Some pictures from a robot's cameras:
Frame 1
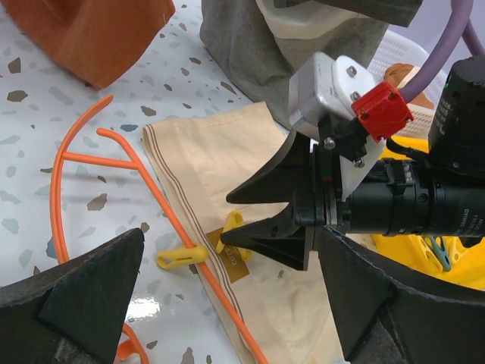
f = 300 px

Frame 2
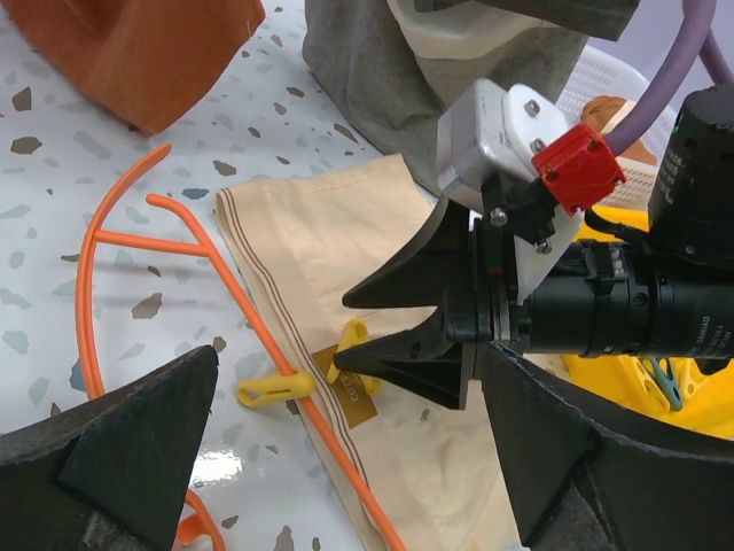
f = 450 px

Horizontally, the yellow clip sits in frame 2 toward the left.
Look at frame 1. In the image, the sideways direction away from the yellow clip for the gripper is right.
